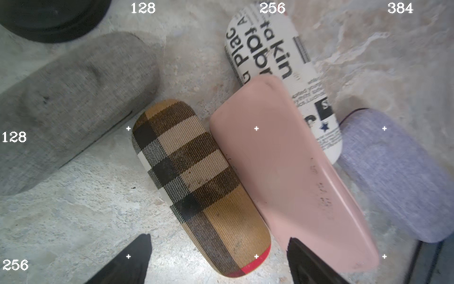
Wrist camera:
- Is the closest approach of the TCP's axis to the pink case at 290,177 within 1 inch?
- no
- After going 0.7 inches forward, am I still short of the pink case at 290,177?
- yes
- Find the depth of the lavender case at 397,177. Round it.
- about 6 inches
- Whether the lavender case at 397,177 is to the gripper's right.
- yes
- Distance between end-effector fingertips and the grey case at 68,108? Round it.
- about 6 inches
